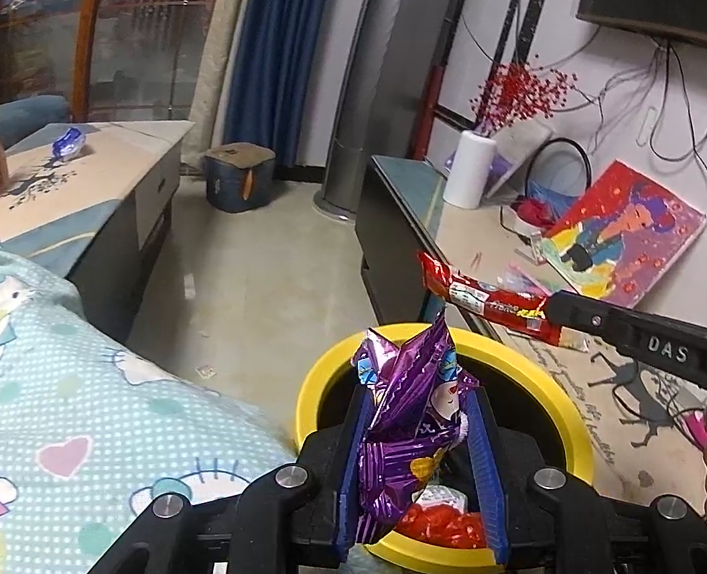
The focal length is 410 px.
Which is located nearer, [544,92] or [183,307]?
[544,92]

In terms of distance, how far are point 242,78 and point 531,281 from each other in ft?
5.48

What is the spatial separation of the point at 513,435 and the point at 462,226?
0.87 metres

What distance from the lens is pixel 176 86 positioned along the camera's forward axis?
6.494 ft

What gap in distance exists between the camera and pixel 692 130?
21.99 inches

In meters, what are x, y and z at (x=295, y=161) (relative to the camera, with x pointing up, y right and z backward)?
(0.668, -0.325, -2.120)

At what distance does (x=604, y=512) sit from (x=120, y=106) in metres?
2.62

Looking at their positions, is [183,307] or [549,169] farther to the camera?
[183,307]

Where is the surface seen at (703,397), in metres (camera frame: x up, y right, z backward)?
(-0.172, 0.529, -0.445)

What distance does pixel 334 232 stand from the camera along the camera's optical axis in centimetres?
174.5

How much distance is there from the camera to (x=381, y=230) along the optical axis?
1.14m

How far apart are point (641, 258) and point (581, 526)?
30.45 inches

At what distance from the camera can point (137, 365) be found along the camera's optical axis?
0.26 meters

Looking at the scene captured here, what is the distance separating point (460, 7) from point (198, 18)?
1384 millimetres

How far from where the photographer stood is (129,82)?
1.90 meters

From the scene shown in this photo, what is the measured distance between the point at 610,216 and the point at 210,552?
0.90 meters

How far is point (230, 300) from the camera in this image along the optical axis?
49.52 inches

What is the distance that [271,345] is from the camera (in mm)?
1122

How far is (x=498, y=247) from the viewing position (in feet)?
2.81

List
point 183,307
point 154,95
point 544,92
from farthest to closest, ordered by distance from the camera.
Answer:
point 154,95 > point 183,307 > point 544,92

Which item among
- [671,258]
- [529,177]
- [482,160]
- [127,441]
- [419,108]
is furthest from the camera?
[419,108]

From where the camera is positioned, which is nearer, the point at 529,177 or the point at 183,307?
the point at 529,177

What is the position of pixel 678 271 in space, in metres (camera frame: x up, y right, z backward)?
(0.035, 0.623, -0.615)
